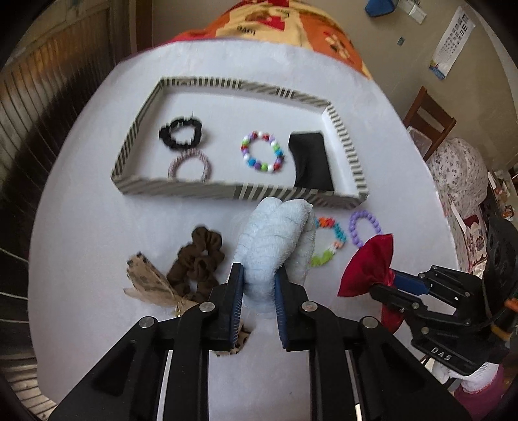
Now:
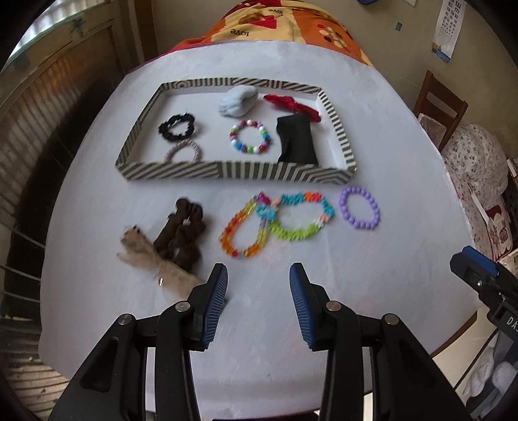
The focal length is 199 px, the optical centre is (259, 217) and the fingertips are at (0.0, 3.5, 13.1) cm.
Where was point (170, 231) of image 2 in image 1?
[185, 263]
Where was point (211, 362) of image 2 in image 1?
[237, 390]
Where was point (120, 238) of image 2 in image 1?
[124, 268]
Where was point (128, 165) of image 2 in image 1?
[127, 179]
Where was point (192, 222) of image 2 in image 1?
[210, 253]
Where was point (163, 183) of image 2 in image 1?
[169, 202]
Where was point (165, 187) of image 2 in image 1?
[171, 206]
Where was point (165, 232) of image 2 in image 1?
[179, 264]
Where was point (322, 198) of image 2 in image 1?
[335, 224]
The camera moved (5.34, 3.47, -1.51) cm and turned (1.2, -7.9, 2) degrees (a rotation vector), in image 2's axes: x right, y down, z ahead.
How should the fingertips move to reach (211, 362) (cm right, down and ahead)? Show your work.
Match in image 1: (237, 390)
Lens distortion: too large to triangulate
Depth: about 16.3 cm
Right of the camera: about -5.0 cm
Down from the camera: about 15.2 cm
Offset = (right, down, depth) - fingertips = (-5.0, 15.2, 16.3) - (0.0, 3.5, 13.1) = (-5.0, 11.7, 3.2) cm
Between the fingers? no
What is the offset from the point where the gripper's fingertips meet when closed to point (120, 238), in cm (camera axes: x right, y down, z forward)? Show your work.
Match in image 1: (124, 268)
Lens distortion: too large to triangulate
Depth: about 20.8 cm
Right of the camera: about -17.7 cm
Down from the camera: about 2.7 cm
Offset = (right, down, depth) - fingertips = (-17.7, 2.7, 20.8) - (0.0, 3.5, 13.1) = (-17.7, -0.8, 7.7) cm
Between the fingers? no
